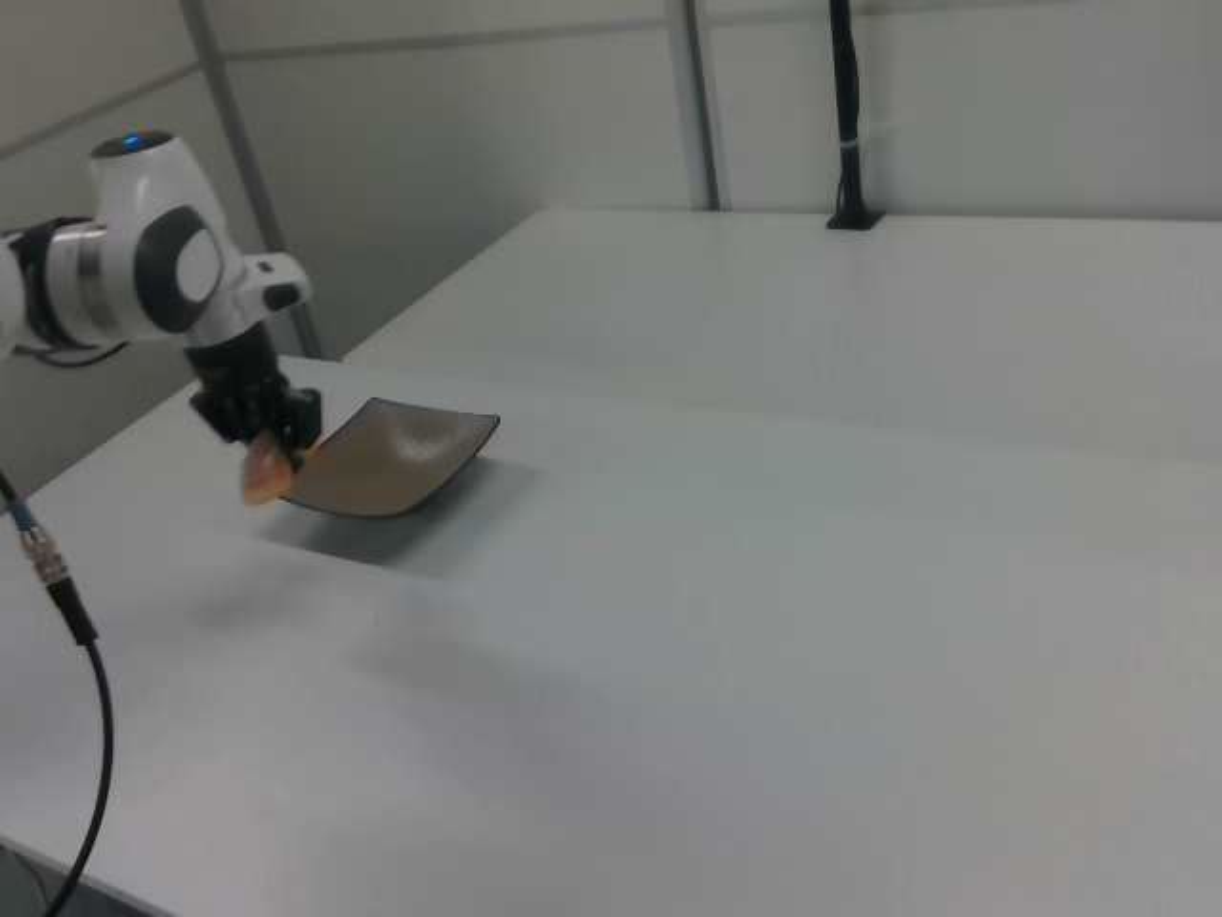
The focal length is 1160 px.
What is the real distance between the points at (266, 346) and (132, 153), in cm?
21.5
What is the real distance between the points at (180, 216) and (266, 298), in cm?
12.6
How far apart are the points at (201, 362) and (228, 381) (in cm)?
2.8
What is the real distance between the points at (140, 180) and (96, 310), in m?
0.111
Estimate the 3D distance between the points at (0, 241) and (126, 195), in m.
0.224
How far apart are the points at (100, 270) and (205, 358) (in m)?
0.170
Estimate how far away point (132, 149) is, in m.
0.919
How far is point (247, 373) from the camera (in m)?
1.057
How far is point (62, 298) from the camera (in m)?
0.885
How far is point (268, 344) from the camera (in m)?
1.073
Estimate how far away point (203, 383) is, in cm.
106.5
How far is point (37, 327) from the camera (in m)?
0.899
